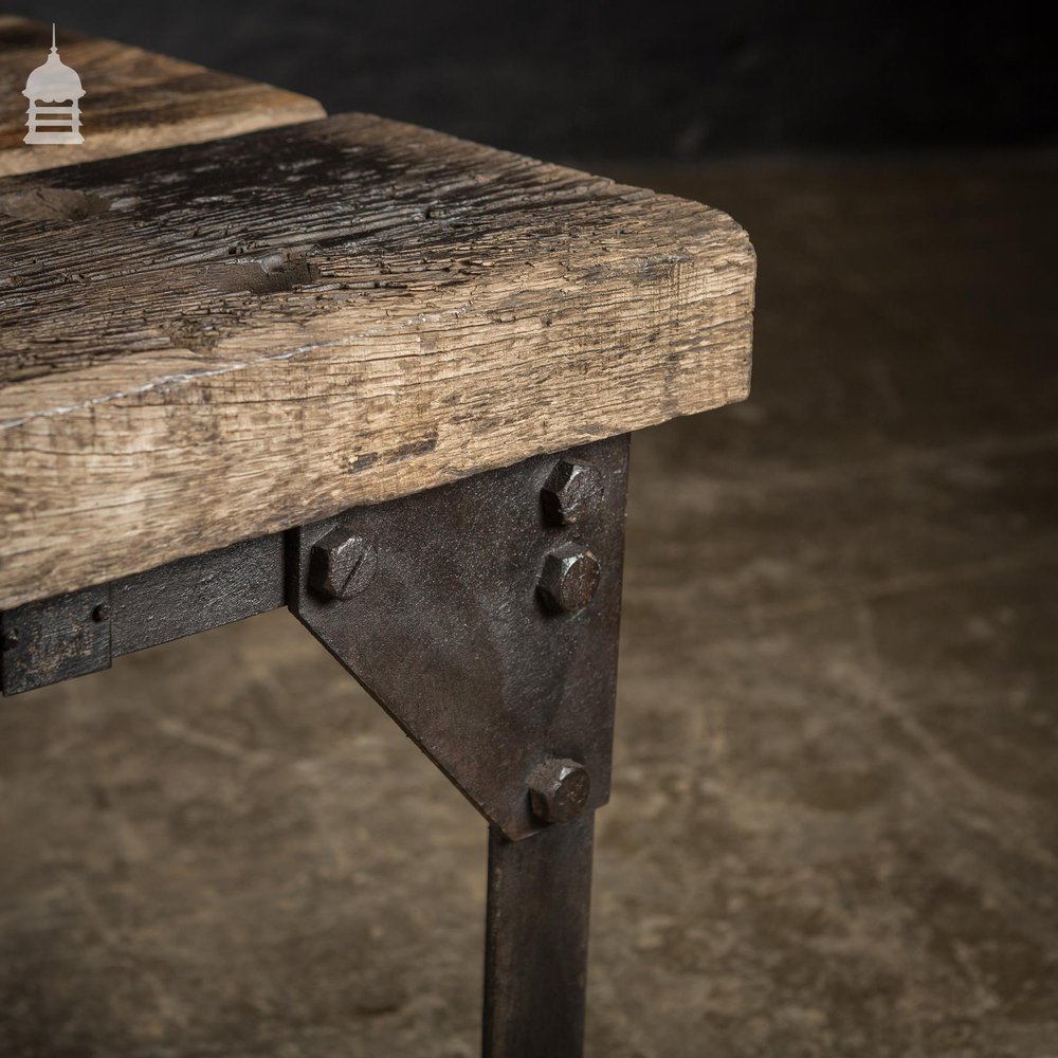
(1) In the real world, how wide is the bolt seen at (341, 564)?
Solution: 19 mm
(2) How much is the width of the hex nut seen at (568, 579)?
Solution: Something like 17 mm.
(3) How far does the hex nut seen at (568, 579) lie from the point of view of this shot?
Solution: Depth: 742 mm.
